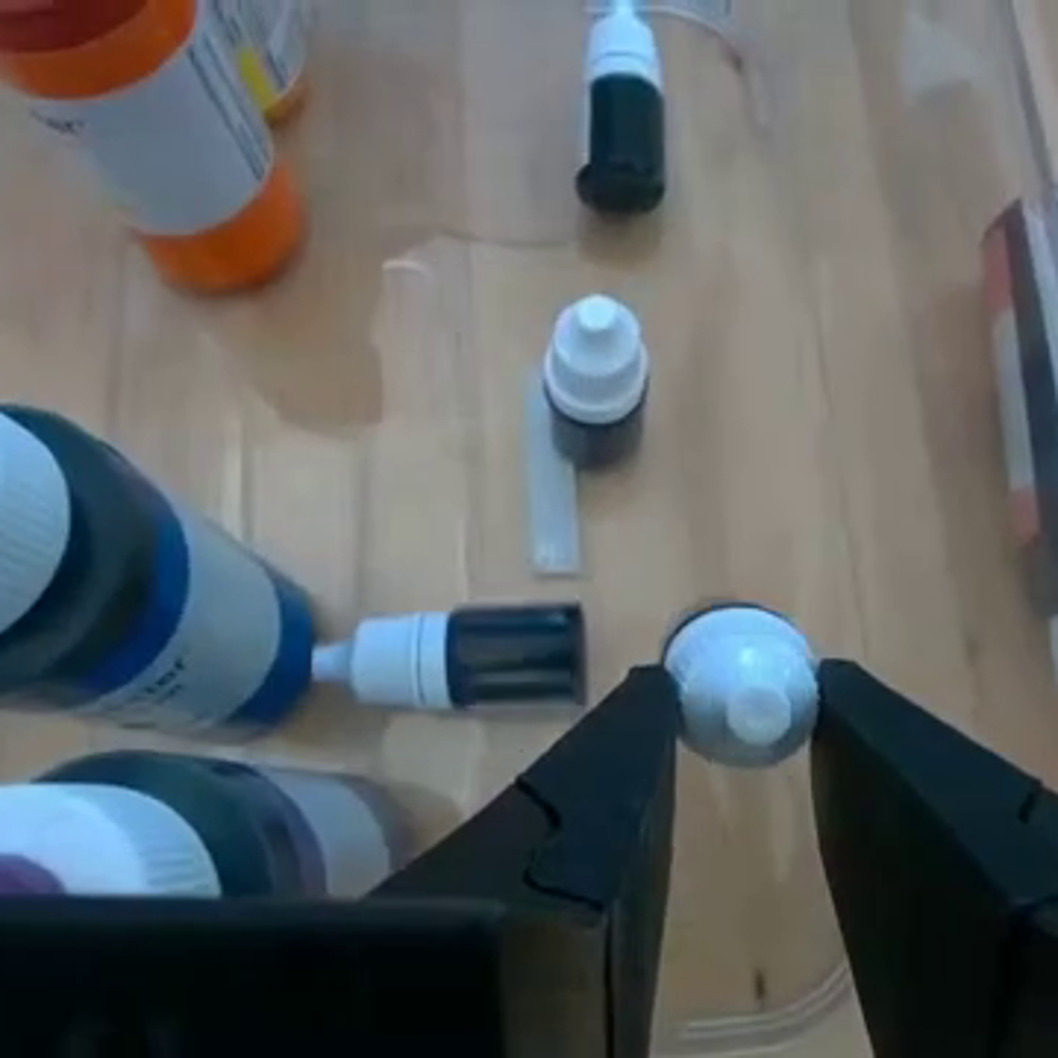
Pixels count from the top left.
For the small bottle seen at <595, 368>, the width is 1.9 cm.
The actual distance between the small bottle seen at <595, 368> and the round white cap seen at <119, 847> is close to 11.5 cm.
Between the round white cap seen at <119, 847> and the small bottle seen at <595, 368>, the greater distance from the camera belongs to the small bottle.
